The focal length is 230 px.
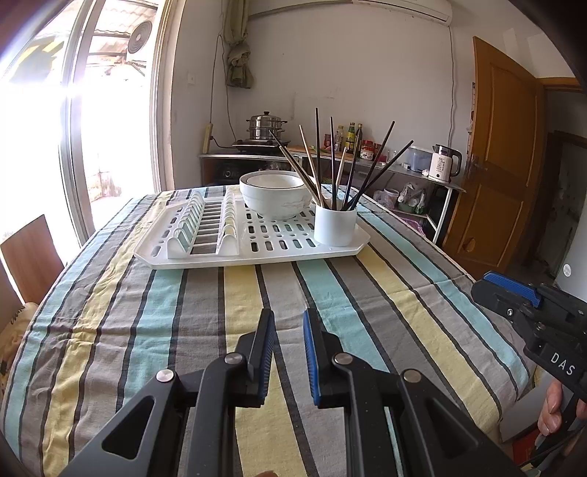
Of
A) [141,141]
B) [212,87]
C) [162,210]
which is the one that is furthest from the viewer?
[212,87]

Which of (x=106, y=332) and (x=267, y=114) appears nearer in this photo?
(x=106, y=332)

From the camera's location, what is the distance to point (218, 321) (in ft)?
0.743

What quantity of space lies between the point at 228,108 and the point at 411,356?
2005 millimetres

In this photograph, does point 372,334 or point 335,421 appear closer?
point 335,421

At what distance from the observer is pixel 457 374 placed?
0.562 feet

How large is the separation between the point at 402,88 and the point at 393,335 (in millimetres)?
1867

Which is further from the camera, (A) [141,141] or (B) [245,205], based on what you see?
(A) [141,141]

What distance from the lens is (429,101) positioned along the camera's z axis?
3.911ft

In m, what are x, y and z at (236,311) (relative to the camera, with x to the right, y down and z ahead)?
(-0.061, 0.061, 0.242)

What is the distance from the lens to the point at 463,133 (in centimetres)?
122.5

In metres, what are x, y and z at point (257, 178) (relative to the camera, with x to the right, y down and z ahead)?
(-0.073, -0.170, 0.466)

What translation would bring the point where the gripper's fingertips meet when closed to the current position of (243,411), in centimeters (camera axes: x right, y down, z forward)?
(-3.8, 8.9, 1.7)

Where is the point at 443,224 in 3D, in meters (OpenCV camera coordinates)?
(1.095, -0.232, 1.348)

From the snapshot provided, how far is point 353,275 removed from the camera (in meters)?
0.315

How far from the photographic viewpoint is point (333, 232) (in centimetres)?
34.7

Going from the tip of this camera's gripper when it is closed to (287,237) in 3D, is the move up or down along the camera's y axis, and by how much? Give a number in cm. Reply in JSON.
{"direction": "up", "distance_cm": 6.7}

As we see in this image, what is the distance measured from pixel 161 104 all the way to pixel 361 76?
57.35 inches

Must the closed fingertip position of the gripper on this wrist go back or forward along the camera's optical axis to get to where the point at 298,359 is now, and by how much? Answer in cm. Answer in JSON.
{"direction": "forward", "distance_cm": 6.5}

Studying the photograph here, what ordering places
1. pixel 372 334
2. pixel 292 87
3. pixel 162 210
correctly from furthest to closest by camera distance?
pixel 292 87, pixel 162 210, pixel 372 334

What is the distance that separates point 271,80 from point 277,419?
81.40 inches

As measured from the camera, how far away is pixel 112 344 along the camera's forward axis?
0.564 feet

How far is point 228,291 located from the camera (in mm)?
269

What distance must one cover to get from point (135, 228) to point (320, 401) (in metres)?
0.486

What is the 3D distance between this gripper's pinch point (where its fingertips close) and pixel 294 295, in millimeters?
142

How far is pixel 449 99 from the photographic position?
111.5 centimetres

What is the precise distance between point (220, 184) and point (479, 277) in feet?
7.538
